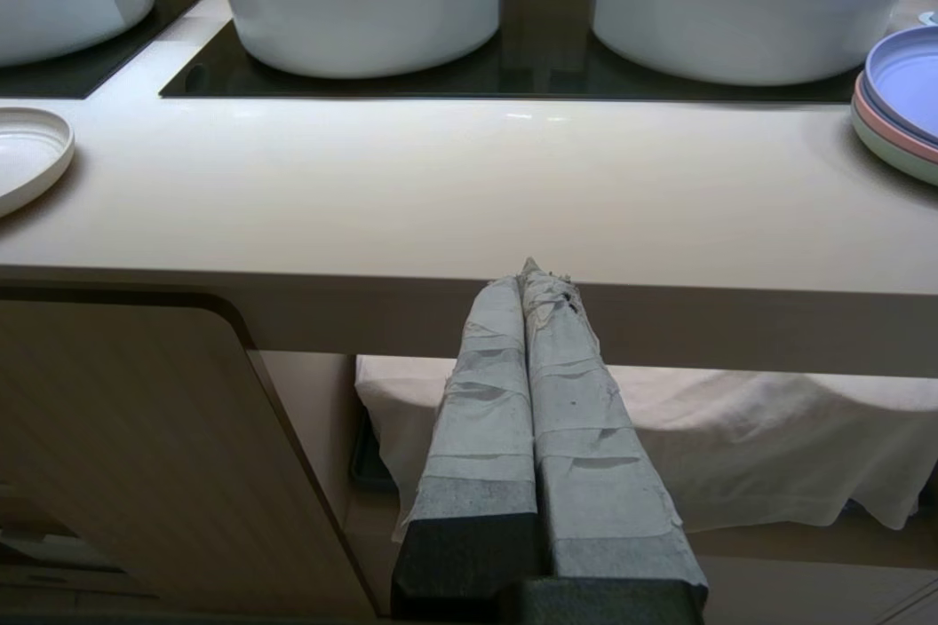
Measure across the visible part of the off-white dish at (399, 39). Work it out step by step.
Physical span ≈ 27.5 cm
Edges: (241, 39), (488, 39)
Span in the image = 488 − 241 = 247 px
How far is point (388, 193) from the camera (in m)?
0.466
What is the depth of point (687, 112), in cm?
55.0
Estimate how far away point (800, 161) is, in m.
0.485
